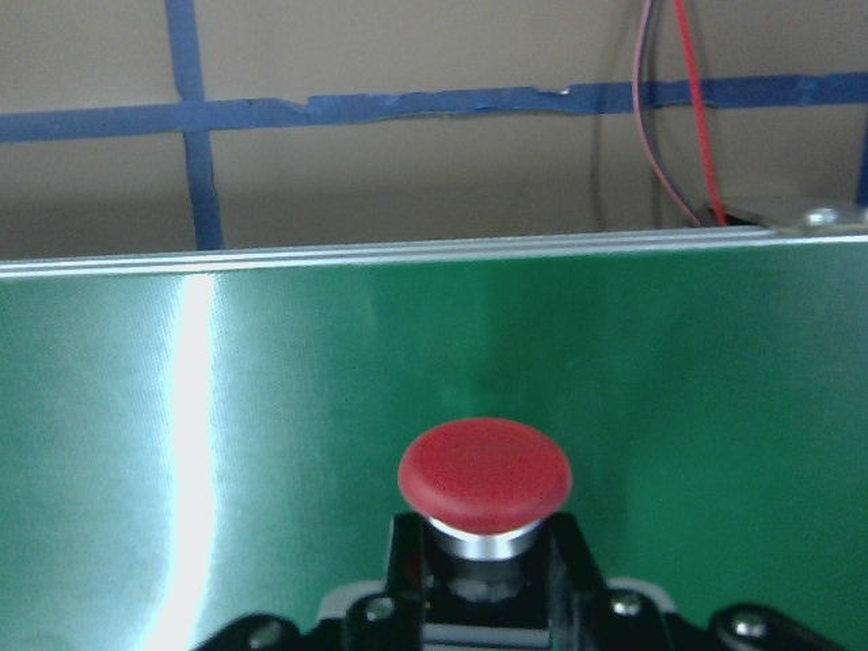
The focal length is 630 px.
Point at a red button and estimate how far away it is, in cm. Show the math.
Position in the image: (483, 475)
Opposite edges: (399, 476), (570, 476)
Size in pixels = 570 - 399 = 171 px
True size: about 4.0 cm
Depth = focal length * true size / size in pixels = 630 * 4.0 / 171 = 14.7 cm
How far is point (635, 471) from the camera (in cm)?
18.0
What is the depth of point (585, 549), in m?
0.137
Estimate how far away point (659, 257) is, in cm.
16.0
